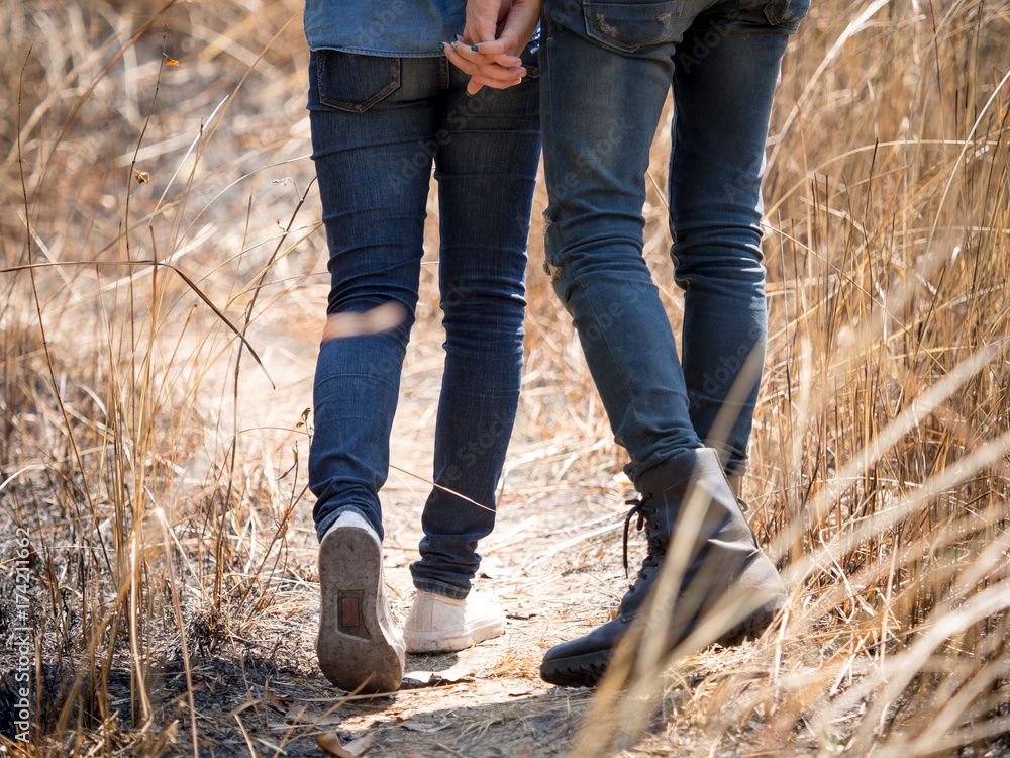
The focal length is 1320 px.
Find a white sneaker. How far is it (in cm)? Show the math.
Position in the image: (357, 609)
Opposite edges: (344, 512), (367, 690)
Apparent span = sqrt((367 - 344)**2 + (690 - 512)**2) = 179 px
Physical span ~ 23.3 cm
Distance from the camera = focal length * physical span / apparent span = 1320 * 23.3 / 179 = 171.8 cm
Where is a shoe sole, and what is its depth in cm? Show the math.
Position in the image: (601, 660)
Opposite edges: (542, 678), (777, 613)
Apparent span = sqrt((777 - 542)**2 + (678 - 613)**2) = 244 px
Physical span ~ 31.0 cm
Distance from the camera = focal length * physical span / apparent span = 1320 * 31.0 / 244 = 167.7 cm
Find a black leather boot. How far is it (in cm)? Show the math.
Position in the image: (700, 575)
Opposite edges: (589, 686), (736, 502)
Apparent span = sqrt((736 - 589)**2 + (686 - 502)**2) = 236 px
Physical span ~ 29.6 cm
Distance from the camera = focal length * physical span / apparent span = 1320 * 29.6 / 236 = 165.6 cm
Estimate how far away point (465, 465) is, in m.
1.995
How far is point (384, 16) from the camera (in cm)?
181.1
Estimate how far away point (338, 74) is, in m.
1.831
